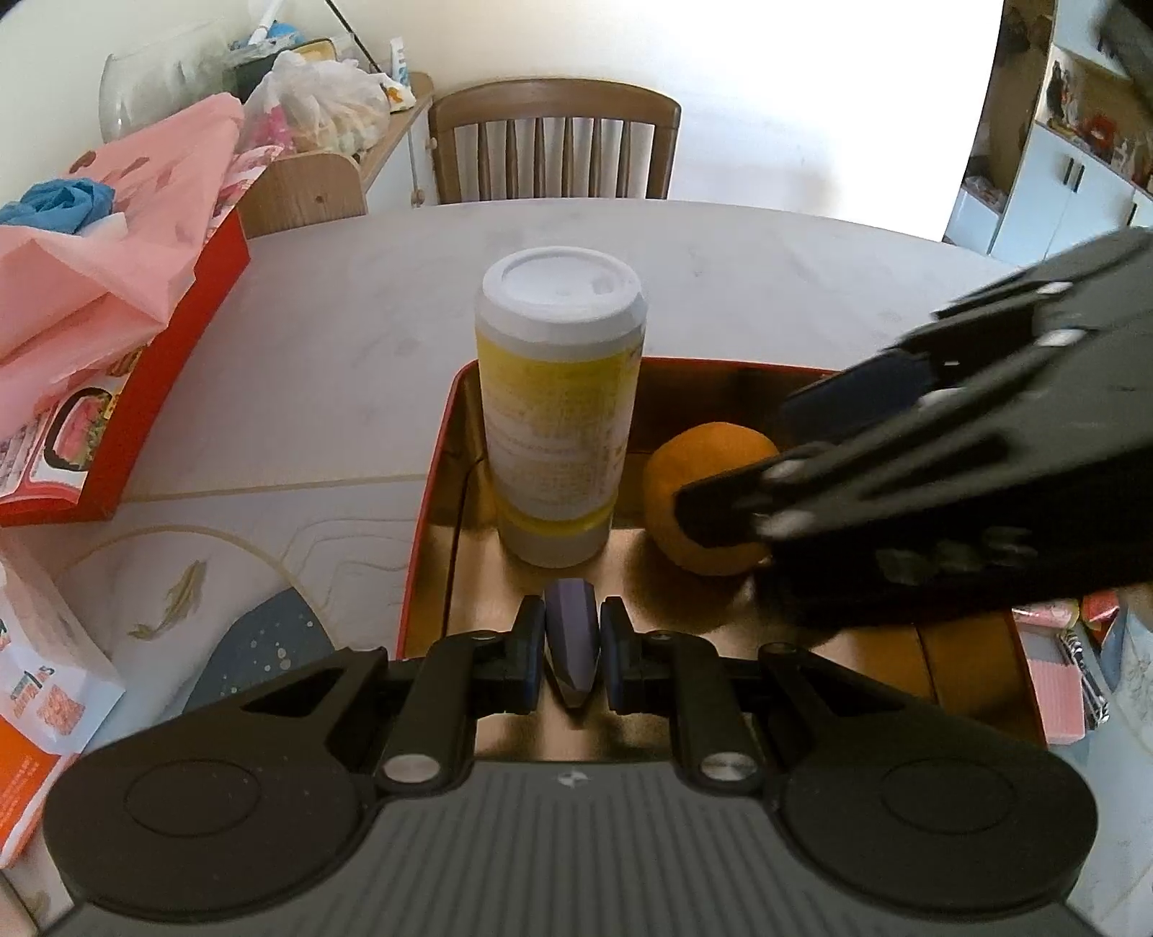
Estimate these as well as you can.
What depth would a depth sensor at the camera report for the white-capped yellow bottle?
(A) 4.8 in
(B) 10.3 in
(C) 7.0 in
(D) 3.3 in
A
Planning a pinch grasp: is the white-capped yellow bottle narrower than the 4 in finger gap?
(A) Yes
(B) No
A
